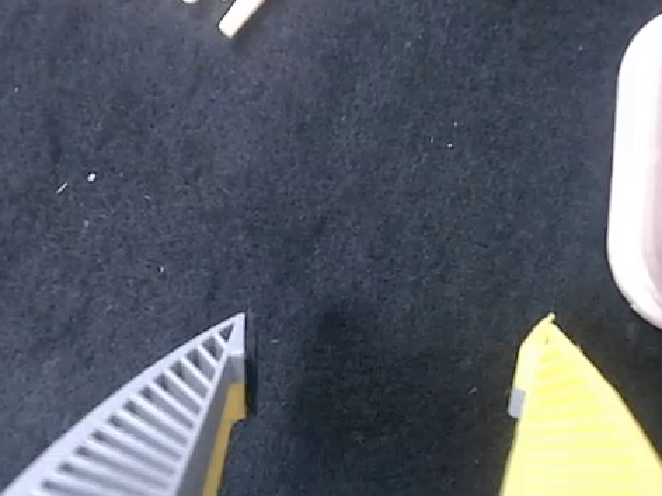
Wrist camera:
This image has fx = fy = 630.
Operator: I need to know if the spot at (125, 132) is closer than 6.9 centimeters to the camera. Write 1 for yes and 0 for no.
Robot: 0
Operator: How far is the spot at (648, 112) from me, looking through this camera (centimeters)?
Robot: Depth: 14.4 centimeters.
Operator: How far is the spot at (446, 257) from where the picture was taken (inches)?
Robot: Estimated at 6.1 inches.
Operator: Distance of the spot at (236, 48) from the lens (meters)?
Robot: That's 0.165 meters.
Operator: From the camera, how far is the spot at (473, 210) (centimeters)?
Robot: I'd say 15.5 centimeters.
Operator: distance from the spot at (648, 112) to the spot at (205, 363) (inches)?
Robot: My estimate is 4.3 inches.
